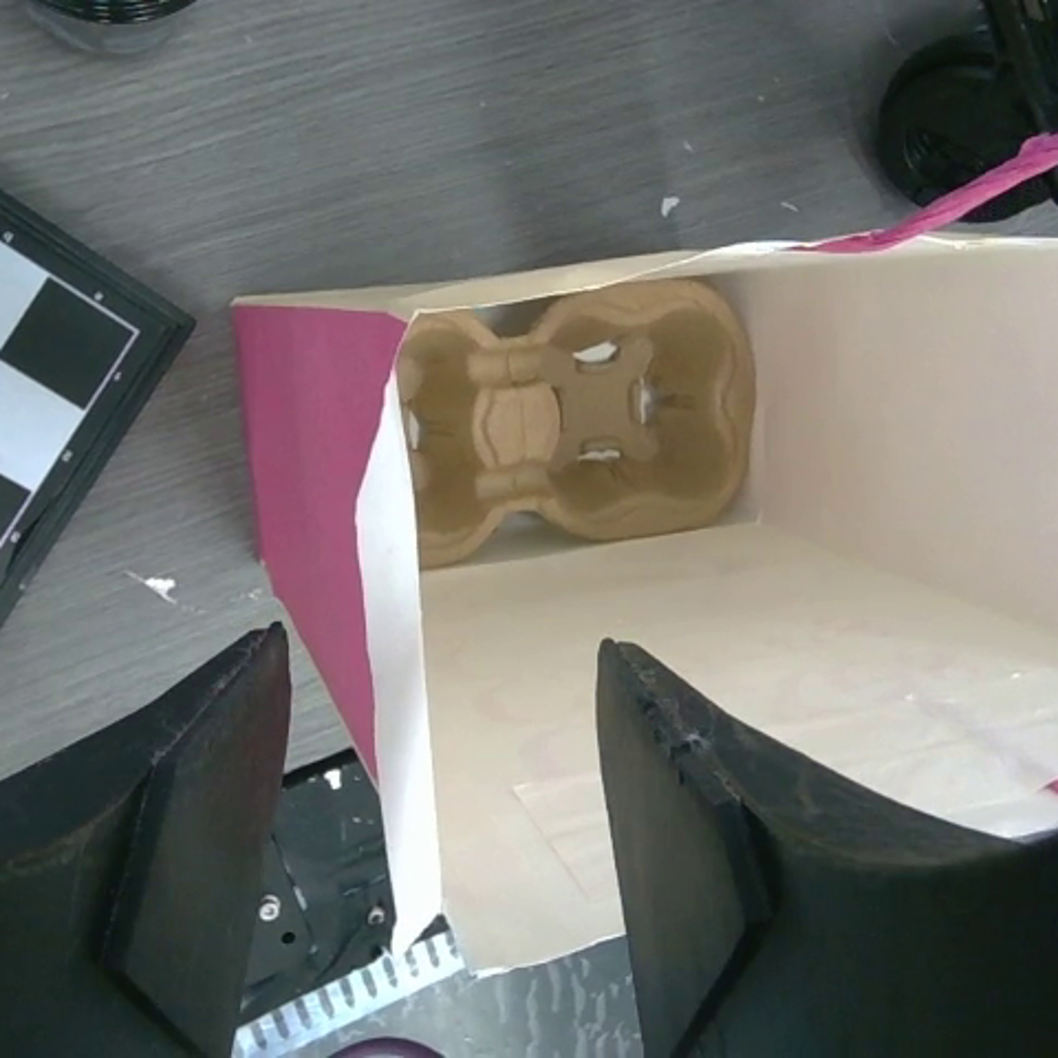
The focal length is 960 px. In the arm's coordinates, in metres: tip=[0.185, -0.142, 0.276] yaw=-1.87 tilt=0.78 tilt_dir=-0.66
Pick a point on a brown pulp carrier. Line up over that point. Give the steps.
Brown pulp carrier: at (569, 419)
Where the gripper would land: (247, 493)
Error right in the picture ≈ 0.136 m
Error up in the picture ≈ 0.027 m
Picture right, in the arm's axes = (cos(yaw), sin(yaw)) = (cos(-1.87), sin(-1.87)) = (-0.295, -0.956)
Picture up, in the arm's axes = (-sin(yaw), cos(yaw)) = (0.956, -0.295)
Move = error right * picture right + error up * picture up = 0.136 * (-0.295, -0.956) + 0.027 * (0.956, -0.295) = (-0.014, -0.138) m
Goal = tip + move = (0.185, -0.142) + (-0.014, -0.138) = (0.171, -0.280) m
Distance to move = sqrt((-0.014)^2 + (-0.138)^2) = 0.139 m
Lined up to begin with (within 0.02 m)? 0.139 >= 0.02, so no
